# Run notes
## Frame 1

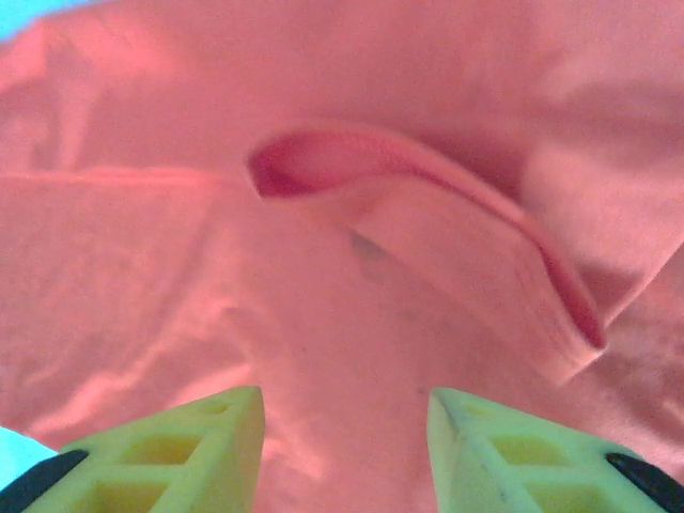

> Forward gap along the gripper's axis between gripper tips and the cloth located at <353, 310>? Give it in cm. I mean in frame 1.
~10.2 centimeters
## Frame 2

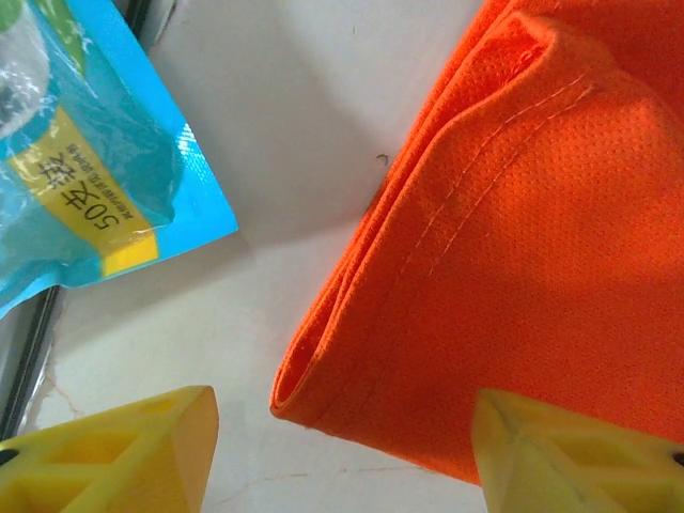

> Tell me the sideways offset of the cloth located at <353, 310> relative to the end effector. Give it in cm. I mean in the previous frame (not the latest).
right 0.4 centimeters
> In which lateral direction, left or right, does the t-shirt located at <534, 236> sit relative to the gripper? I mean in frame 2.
right
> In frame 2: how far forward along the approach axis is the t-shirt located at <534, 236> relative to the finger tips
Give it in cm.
~1.6 centimeters
